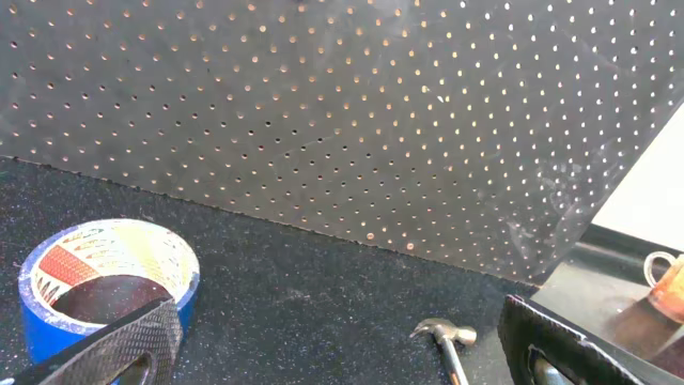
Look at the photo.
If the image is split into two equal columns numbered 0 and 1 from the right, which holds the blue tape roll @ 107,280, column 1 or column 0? column 1
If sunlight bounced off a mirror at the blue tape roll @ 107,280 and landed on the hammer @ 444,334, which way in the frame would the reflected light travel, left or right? right
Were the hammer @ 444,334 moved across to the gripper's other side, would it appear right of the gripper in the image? no
